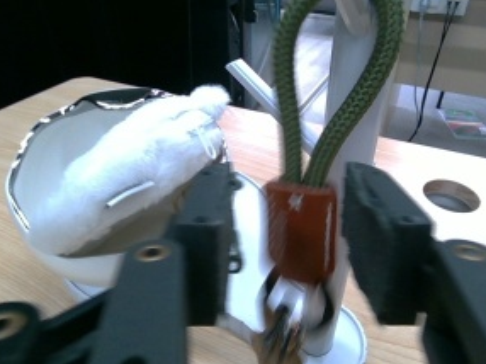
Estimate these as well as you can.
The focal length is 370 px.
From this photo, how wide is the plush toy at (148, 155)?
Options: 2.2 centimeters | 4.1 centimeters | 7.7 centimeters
4.1 centimeters

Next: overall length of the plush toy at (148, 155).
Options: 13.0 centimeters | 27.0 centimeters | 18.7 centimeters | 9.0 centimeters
13.0 centimeters

